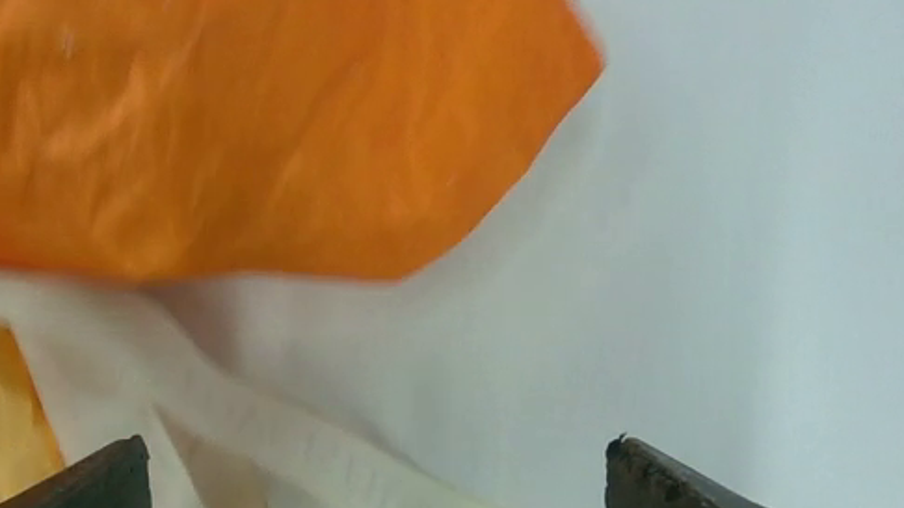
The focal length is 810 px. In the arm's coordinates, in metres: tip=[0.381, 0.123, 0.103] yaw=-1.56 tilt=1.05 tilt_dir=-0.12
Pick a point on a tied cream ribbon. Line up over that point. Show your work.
Tied cream ribbon: pixel (127, 380)
Where the gripper would land: (310, 463)
Offset right in the picture ≈ -0.049 m
Offset up in the picture ≈ 0.018 m
Picture right, in the arm's axes = (cos(yaw), sin(yaw)) = (cos(-1.56), sin(-1.56)) = (0.011, -1.000)
Picture up, in the arm's axes = (-sin(yaw), cos(yaw)) = (1.000, 0.011)
Move = offset right × picture right + offset up × picture up = -0.049 × (0.011, -1.000) + 0.018 × (1.000, 0.011) = (0.017, 0.049) m
Target = tip + move = (0.381, 0.123) + (0.017, 0.049) = (0.398, 0.172) m
Length of the move = √(0.017² + 0.049²) = 0.052 m
Lined up before the move (within 0.02 m)? 0.052 ≥ 0.02, so no
